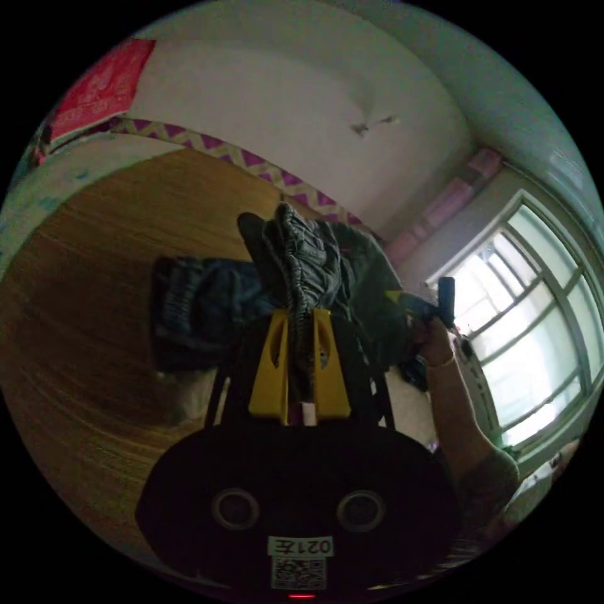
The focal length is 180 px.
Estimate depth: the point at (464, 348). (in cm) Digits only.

140.0

